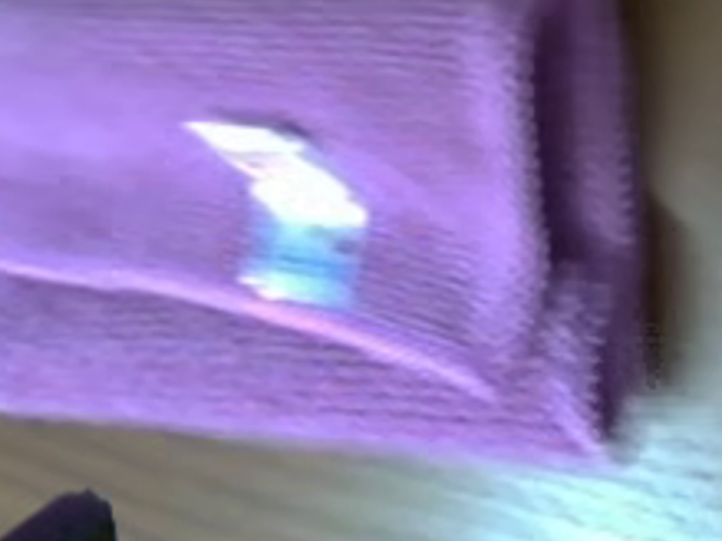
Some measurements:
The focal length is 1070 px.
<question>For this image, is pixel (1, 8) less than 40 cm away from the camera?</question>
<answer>Yes.</answer>
